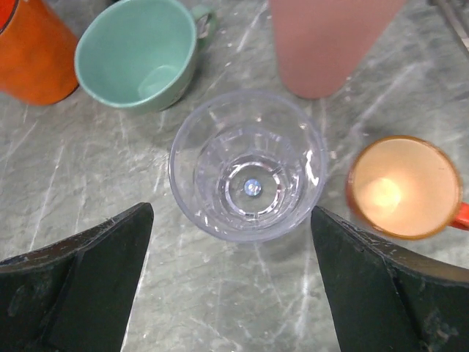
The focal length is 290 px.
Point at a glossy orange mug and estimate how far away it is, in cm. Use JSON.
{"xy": [404, 188], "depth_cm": 21.2}
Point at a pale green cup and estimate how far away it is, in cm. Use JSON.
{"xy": [137, 51], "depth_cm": 24.9}
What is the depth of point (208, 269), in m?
0.229
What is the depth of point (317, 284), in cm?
21.8
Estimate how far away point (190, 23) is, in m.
0.207
